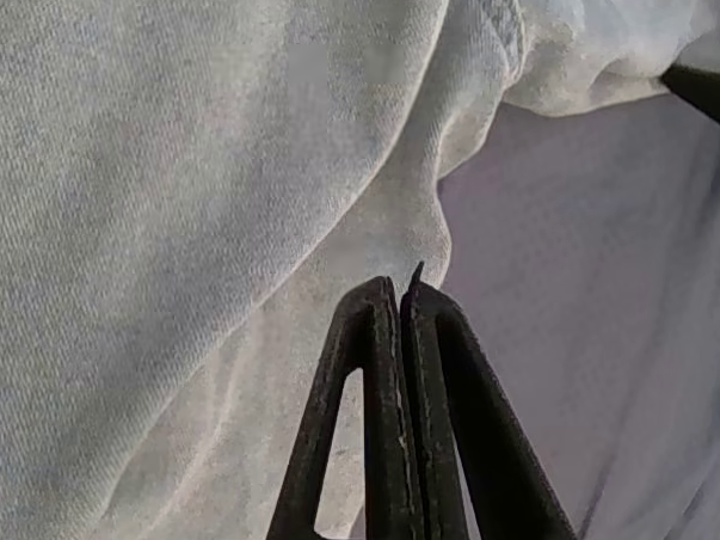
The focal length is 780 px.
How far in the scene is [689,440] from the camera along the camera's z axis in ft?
1.648

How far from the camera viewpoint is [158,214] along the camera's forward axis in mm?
212

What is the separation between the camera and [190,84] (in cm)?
21.2

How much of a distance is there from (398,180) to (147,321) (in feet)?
0.315

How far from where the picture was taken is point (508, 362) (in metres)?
0.382

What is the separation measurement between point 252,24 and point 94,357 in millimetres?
101

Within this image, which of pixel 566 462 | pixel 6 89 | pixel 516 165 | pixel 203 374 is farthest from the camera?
pixel 566 462

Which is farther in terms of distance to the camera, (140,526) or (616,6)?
(616,6)

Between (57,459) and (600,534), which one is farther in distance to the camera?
(600,534)

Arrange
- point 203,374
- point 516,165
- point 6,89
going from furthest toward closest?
1. point 516,165
2. point 203,374
3. point 6,89

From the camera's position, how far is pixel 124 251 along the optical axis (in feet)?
0.683

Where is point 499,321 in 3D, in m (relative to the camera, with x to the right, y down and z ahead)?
(0.066, 0.025, 0.372)

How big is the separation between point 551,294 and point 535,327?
18 millimetres

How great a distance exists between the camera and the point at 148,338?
0.213m

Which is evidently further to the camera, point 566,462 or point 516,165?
point 566,462

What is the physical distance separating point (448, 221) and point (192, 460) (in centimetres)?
15.7

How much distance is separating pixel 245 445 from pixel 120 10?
0.138m

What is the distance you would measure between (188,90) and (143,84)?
0.46 inches

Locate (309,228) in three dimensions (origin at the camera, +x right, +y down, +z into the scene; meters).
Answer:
(-0.015, -0.012, 0.226)

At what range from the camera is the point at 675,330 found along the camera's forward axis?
0.456 metres

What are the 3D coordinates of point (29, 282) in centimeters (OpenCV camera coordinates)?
(-8.5, 0.3, 19.6)

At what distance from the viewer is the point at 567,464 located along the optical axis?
0.442m

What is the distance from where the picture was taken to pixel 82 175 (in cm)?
20.1
